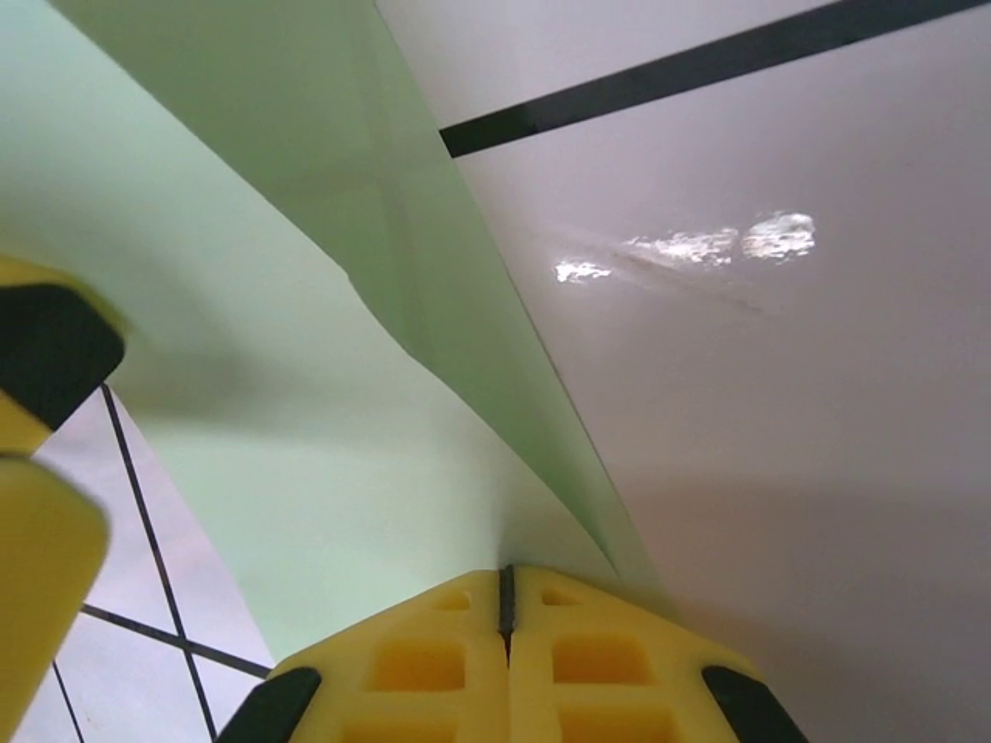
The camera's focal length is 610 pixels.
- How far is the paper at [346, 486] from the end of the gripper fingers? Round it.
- My estimate: 4 cm.
